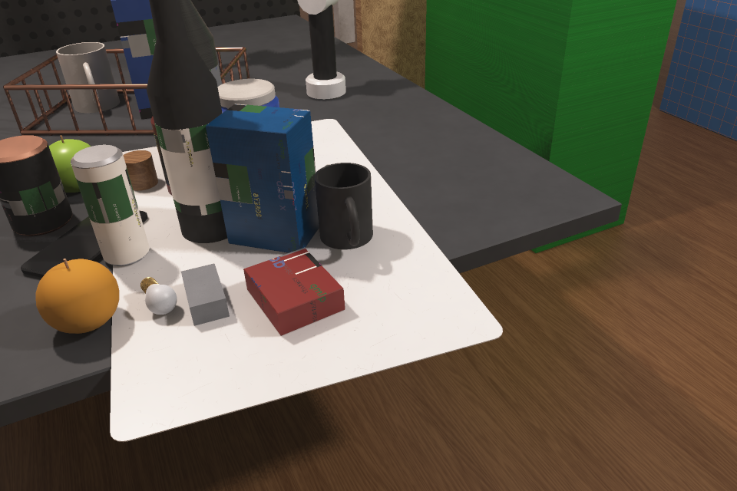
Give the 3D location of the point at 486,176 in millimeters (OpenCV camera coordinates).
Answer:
(169, -100, 866)

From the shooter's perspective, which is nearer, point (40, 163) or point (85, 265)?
point (85, 265)

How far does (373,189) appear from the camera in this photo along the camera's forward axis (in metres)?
0.84

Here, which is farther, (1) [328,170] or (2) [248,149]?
(1) [328,170]

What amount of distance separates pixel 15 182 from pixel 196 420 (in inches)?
16.40

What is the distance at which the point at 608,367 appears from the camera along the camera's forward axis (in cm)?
136.8

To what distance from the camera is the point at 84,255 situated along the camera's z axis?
2.339 ft

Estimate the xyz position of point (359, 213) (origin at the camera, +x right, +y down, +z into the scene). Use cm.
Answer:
(-1.0, -3.7, 69.8)

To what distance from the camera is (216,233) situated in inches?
29.04

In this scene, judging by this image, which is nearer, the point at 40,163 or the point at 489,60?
the point at 40,163

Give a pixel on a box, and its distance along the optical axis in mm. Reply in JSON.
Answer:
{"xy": [294, 290], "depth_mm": 610}

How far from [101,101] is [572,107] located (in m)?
1.09

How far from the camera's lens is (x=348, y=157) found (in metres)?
0.93

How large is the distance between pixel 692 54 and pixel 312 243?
2.27 metres

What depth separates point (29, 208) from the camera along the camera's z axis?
29.38 inches

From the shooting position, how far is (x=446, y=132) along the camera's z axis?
1.00 m

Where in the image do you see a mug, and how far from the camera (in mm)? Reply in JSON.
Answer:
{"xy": [87, 74], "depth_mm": 1063}

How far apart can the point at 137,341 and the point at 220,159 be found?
0.704 feet

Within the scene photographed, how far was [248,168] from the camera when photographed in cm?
66.6
